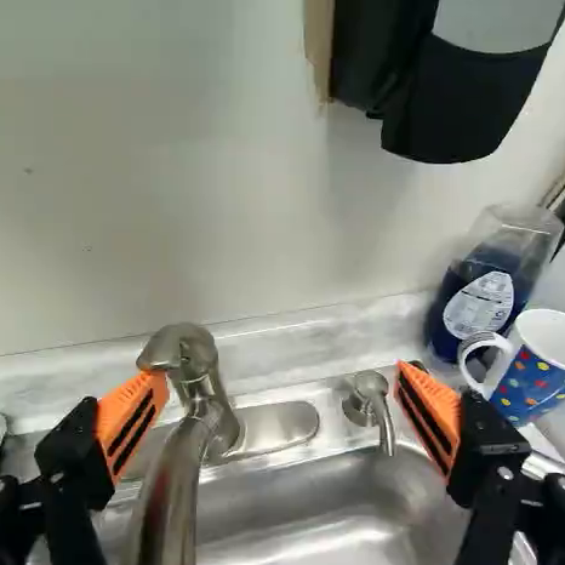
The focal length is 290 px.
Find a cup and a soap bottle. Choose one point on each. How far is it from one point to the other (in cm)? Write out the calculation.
Cup: pixel (553, 352), depth ≈ 29.1 cm
Soap bottle: pixel (489, 281), depth ≈ 31.9 cm
Difference across the image ≈ 8.8 cm
Depth difference = 31.9 − 29.1 = 2.8 cm
Total distance = √(difference across the image² + depth difference²) = √(8.8² + 2.8²) = 9.2 cm
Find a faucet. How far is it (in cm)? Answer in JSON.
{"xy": [160, 548], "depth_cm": 13.0}
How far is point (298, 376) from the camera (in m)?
0.434
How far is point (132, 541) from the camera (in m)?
0.133
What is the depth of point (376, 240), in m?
0.347
